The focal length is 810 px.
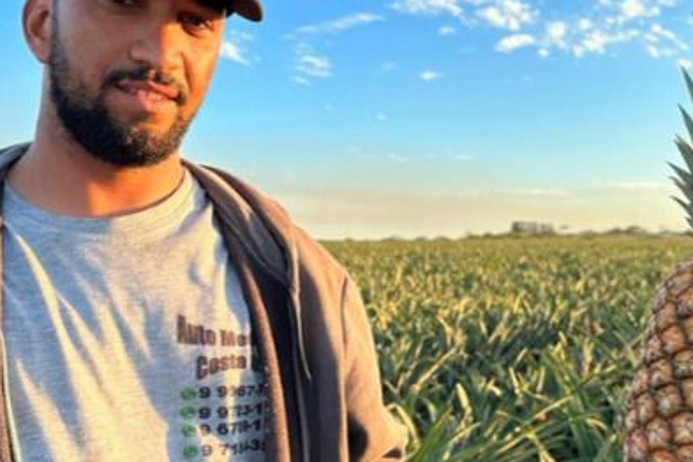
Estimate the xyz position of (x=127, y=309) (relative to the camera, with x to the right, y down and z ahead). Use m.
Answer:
(-0.43, 0.15, 1.58)

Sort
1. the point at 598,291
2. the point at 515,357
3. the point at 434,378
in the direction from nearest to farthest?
the point at 434,378, the point at 515,357, the point at 598,291

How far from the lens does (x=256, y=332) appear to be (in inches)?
66.7

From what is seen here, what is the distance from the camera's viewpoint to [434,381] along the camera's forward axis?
20.4 ft

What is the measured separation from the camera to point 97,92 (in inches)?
62.1

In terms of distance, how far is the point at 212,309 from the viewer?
165 cm

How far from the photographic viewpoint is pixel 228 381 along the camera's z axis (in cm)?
163

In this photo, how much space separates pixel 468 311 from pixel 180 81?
25.2 ft

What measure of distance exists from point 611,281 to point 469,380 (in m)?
10.1

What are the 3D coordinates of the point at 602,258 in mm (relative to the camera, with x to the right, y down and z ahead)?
(8579, 941, 27342)

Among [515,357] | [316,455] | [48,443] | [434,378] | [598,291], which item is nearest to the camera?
[48,443]

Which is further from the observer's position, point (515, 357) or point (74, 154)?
point (515, 357)

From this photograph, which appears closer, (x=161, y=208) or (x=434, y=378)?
(x=161, y=208)

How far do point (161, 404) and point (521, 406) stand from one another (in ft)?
14.4

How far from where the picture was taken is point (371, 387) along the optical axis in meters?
1.83

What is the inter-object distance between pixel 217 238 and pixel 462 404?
11.8 feet

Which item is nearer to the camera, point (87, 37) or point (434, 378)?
point (87, 37)

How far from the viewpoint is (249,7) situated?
1.76 meters

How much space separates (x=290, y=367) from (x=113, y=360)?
378mm

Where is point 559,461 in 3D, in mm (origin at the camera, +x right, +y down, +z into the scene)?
(1428, 1545, 5376)

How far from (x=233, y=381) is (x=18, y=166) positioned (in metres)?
0.64

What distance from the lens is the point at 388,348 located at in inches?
255

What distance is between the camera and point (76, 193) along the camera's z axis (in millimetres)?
1634
